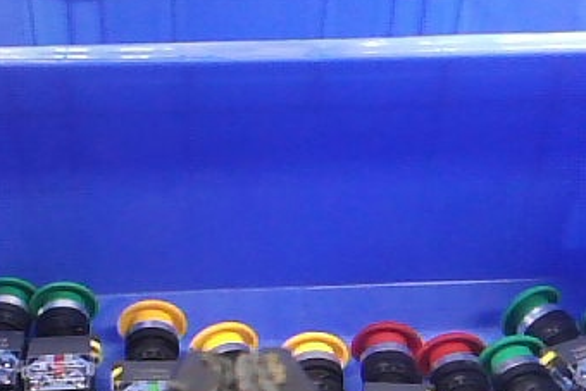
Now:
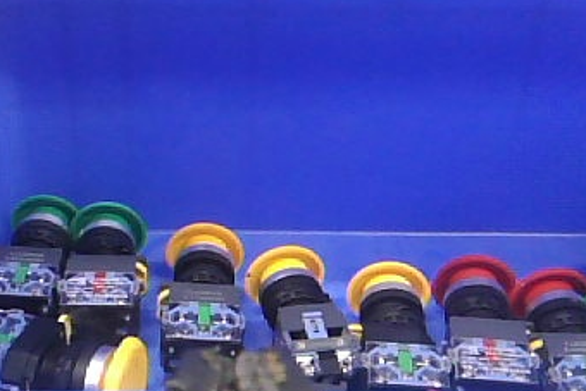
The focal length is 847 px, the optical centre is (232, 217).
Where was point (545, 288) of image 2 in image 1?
[446, 350]
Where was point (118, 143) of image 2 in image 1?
[69, 224]
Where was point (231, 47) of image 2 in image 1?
[168, 141]
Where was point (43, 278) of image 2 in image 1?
[9, 363]
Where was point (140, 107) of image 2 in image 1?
[88, 194]
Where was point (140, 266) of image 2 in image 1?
[94, 343]
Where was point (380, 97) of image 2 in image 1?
[302, 176]
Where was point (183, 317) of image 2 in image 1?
out of view
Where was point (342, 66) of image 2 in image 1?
[267, 153]
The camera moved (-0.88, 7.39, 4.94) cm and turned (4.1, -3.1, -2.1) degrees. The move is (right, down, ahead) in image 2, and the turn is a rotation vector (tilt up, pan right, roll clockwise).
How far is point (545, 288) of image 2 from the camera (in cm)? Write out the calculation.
Same point in image 1: (446, 350)
Lens distortion: small
Corrected for the turn = (446, 350) rotated by (-4.1, 3.1, 2.1) degrees = (493, 424)
Shift in y = 424 - 288 = 136 px
Pixels from centre = 424 - 217 = 207 px
Depth = (focal length · move down - pixels from centre · move ahead) / shift = (847 · 7.39 - 207 · 4.94) / 136 = (6259.33 - 1022.58) / 136 = 5236.75 / 136 = 38.5 cm
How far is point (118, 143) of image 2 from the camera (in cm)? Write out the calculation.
Same point in image 1: (69, 224)
Lens distortion: small
Corrected for the turn = (69, 224) rotated by (-4.1, 3.1, 2.1) degrees = (114, 279)
Shift in y = 279 - 143 = 136 px
Pixels from centre = 279 - 217 = 62 px
Depth = (focal length · move down - pixels from centre · move ahead) / shift = (847 · 7.39 - 62 · 4.94) / 136 = (6259.33 - 306.28) / 136 = 5953.05 / 136 = 43.8 cm
